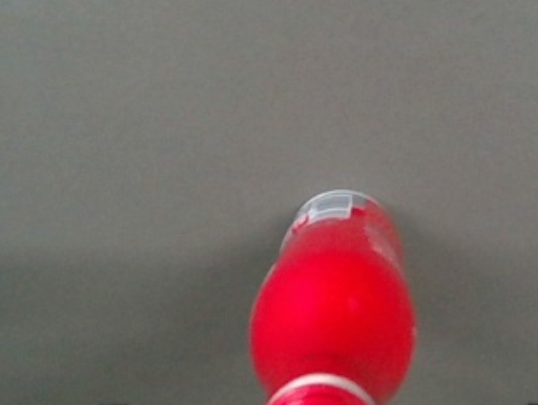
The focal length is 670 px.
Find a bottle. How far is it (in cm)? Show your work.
Pixel: (330, 312)
Edges: (254, 364), (408, 364)
Apparent size = 408 - 254 = 154 px
Actual size ≈ 4.4 cm
Depth = focal length * actual size / apparent size = 670 * 4.4 / 154 = 19.1 cm
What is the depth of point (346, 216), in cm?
26.2
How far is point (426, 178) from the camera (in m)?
0.31
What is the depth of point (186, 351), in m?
0.32
